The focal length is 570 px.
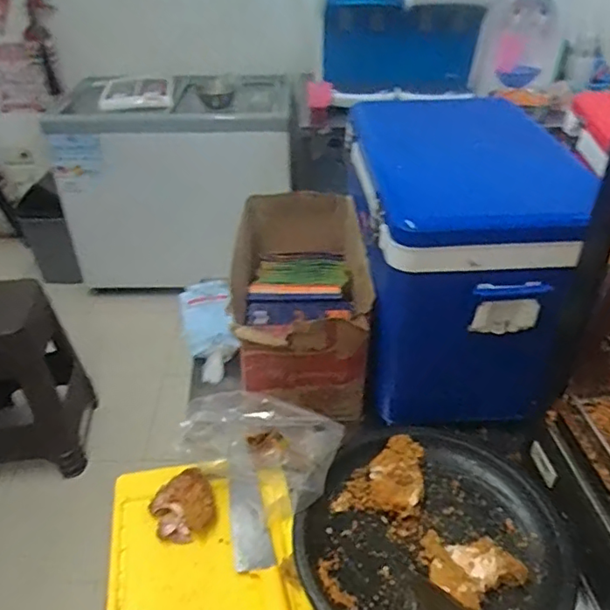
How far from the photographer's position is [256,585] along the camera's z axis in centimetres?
70.5

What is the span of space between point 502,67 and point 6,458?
2.188 m

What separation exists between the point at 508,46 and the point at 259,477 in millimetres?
1986

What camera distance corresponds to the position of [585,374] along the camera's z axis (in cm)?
77.2

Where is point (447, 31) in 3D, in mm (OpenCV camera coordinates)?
(517, -993, 2073)

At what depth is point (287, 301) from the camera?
3.186 ft

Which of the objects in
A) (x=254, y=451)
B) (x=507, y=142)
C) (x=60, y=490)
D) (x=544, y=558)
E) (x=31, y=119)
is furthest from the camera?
(x=31, y=119)

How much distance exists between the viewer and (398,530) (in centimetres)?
77.0

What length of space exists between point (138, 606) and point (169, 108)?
221.8 cm

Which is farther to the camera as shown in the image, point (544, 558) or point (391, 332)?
point (391, 332)

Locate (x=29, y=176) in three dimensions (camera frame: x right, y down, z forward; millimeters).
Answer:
(-1223, -568, 2528)

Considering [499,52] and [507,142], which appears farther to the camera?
[499,52]

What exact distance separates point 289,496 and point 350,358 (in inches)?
8.58

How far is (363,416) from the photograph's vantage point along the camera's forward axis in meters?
0.951

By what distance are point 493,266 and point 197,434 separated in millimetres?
464

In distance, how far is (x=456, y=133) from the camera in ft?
3.435

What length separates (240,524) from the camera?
0.761 m

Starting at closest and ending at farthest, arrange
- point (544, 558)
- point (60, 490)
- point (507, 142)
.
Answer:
point (544, 558)
point (507, 142)
point (60, 490)

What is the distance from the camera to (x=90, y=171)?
7.479ft

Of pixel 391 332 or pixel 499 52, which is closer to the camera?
pixel 391 332

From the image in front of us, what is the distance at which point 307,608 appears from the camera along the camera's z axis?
691 millimetres

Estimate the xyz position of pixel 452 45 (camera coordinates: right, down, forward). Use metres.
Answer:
(0.545, -0.963, 2.110)

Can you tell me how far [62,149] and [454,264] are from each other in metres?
1.719
